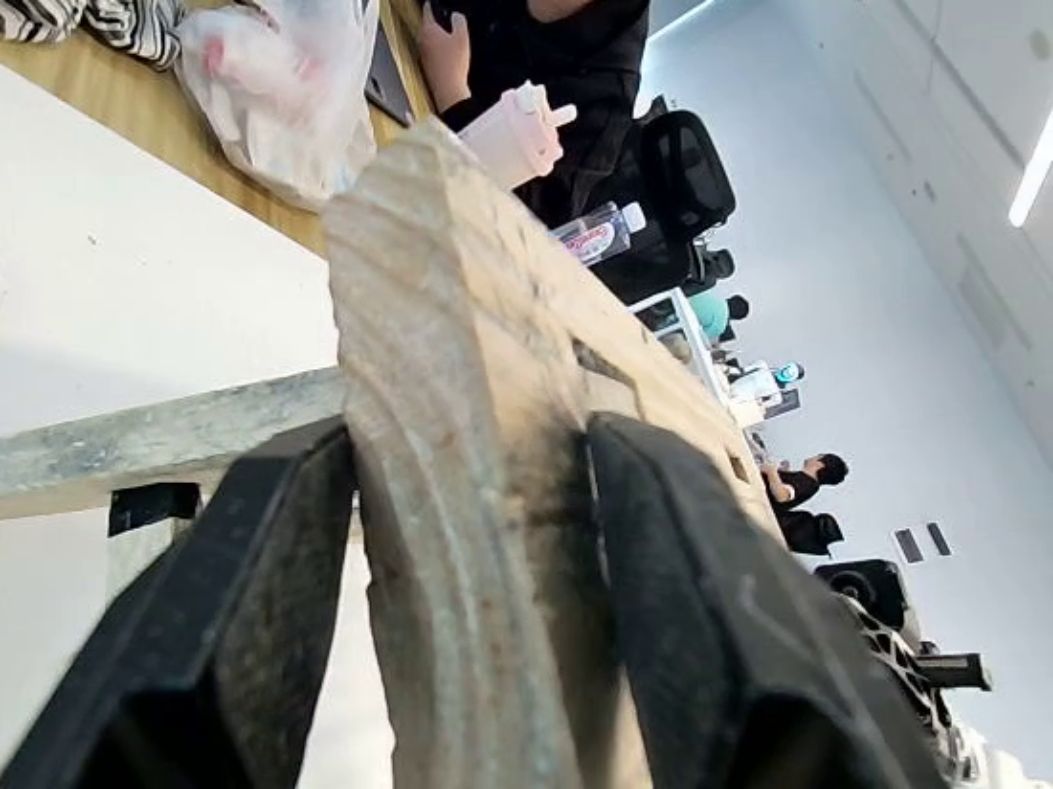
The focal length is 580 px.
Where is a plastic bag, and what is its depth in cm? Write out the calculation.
Pixel: (276, 75)
Edges: (181, 58), (369, 65)
Size in pixels = sqrt((369 - 181)^2 + (65 - 58)^2) = 188 px
Real size ≈ 13.0 cm
Distance = focal length * real size / size in pixels = 580 * 13.0 / 188 = 40.1 cm
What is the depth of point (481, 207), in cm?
10.2
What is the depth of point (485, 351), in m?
0.086
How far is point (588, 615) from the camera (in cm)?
8.1
